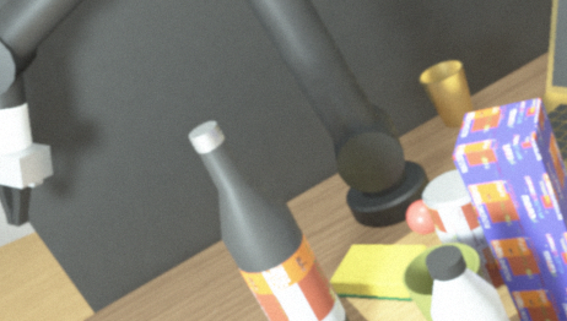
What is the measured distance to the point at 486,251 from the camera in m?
0.745

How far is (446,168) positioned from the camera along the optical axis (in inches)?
40.01

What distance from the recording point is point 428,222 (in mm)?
881

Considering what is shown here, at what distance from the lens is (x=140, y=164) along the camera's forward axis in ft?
3.820

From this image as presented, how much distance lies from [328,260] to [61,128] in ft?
1.559

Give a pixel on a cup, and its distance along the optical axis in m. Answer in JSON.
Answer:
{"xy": [448, 92], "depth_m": 1.064}

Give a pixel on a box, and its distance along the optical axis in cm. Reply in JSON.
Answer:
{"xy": [529, 212], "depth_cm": 63.7}

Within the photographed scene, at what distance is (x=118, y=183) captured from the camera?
45.83 inches

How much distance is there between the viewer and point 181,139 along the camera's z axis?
1169mm

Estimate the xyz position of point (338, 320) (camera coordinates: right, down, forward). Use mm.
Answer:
(57, 170, 762)

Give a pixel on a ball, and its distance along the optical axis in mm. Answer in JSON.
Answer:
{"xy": [420, 218], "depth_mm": 882}

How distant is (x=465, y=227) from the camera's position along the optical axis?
0.731 meters

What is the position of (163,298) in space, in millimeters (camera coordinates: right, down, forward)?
(-178, 205, 1054)

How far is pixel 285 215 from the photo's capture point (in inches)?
27.98

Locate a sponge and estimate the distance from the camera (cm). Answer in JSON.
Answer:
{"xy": [374, 272], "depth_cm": 84.0}

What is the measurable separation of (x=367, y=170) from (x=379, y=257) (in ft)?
0.399
